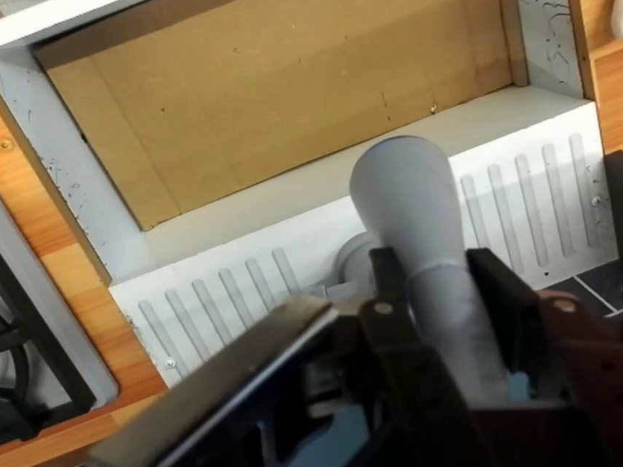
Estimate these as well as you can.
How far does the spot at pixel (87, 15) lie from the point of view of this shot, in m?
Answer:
About 0.307 metres from the camera.
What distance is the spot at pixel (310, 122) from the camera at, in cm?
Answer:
I'd estimate 42.0 centimetres.
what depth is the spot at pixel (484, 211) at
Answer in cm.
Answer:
Maybe 34.7 centimetres.
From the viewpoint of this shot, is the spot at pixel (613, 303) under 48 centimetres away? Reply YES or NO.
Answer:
YES
